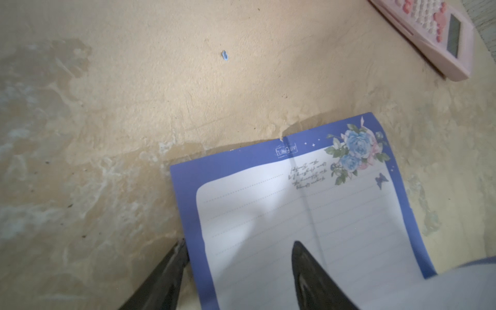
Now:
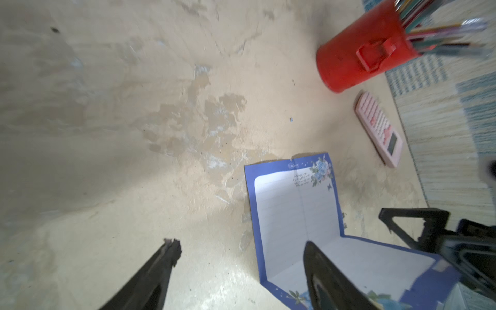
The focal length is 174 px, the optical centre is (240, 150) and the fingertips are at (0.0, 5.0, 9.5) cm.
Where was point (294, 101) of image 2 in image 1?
[224, 16]
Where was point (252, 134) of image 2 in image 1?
[124, 118]
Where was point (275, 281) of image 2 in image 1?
out of view
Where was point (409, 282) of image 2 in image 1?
out of view
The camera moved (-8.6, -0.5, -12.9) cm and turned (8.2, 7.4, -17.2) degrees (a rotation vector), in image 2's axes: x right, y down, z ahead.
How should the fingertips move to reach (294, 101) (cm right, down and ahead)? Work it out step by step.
Match in image 1: (224, 16)
Lens distortion: small
With the camera's turn undone = (224, 16) rotated by (-8.2, -7.4, 17.2) degrees = (238, 49)
Parallax in x = 238 - 294 = -56 px
Pixels from centre = 238 - 240 = -2 px
Depth = (focal length * move right - pixels from centre * move ahead) / parallax = (174 * (-8.6) - (-2) * (-12.9)) / (-56) = (-1496.4 - 25.8) / (-56) = -1522.2 / (-56) = 27.2 cm
Right of the camera: about 8.6 cm
Down from the camera: about -7.1 cm
Offset = (right, down, depth) - fingertips = (8.6, -7.1, 27.2) - (0.0, 5.0, 9.5) = (8.6, -12.1, 17.7) cm
Would closing now pinch that exact spot? no
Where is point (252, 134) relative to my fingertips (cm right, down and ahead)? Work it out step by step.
Match in image 1: (124, 118)
Lens distortion: small
With the camera's turn undone = (124, 118) rotated by (-8.2, -7.4, 17.2) degrees = (106, 103)
Parallax in x = 106 - 252 = -146 px
Pixels from centre = 106 - 240 = -134 px
Depth = (focal length * move right - pixels from centre * move ahead) / parallax = (174 * (-8.6) - (-134) * (-12.9)) / (-146) = (-1496.4 - 1728.6) / (-146) = -3225 / (-146) = 22.1 cm
Right of the camera: about 1.6 cm
Down from the camera: about -1.9 cm
Offset = (right, down, depth) - fingertips = (1.6, -1.9, 22.1) - (0.0, 5.0, 9.5) = (1.6, -6.9, 12.6) cm
Would closing now pinch that exact spot? no
